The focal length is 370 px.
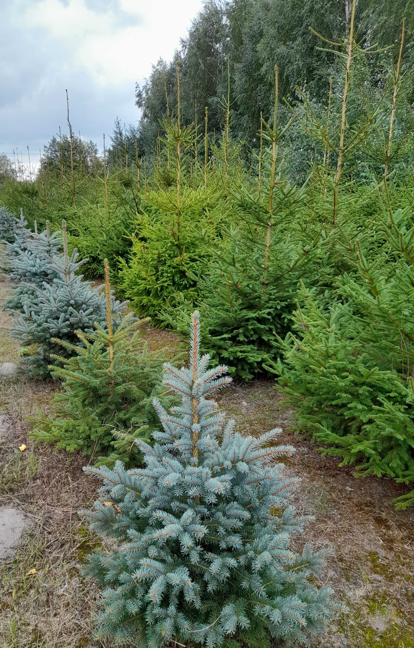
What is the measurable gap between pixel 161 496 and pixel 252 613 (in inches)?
21.3

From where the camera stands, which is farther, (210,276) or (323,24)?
(323,24)

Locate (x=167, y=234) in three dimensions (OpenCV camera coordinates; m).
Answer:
(-0.58, -1.31, 5.46)

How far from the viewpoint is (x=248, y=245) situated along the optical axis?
3882 millimetres

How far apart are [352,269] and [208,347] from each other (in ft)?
5.98

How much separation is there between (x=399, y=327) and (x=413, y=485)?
3.59 feet

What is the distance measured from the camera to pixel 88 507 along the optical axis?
2.29 metres

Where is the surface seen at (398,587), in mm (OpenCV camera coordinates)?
(944, 1297, 1836)

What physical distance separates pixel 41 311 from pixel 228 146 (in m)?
6.52

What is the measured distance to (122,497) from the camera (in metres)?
1.59

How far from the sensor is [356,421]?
239cm

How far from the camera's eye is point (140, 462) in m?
2.40

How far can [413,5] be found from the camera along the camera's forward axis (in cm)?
1190

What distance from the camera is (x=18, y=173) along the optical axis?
19.6m

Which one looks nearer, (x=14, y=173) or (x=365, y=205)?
(x=365, y=205)

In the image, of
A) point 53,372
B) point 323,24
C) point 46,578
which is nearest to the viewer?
point 46,578

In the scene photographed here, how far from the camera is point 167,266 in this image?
5419mm

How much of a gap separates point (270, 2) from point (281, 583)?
77.4 ft

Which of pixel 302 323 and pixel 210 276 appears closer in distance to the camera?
pixel 302 323

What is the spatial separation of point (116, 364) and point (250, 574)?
1.50m

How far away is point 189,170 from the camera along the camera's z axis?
526 inches

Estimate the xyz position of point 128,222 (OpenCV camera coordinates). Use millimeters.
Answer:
(-1580, -2046, 7529)

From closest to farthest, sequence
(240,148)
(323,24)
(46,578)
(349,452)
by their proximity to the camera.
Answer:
(46,578)
(349,452)
(240,148)
(323,24)
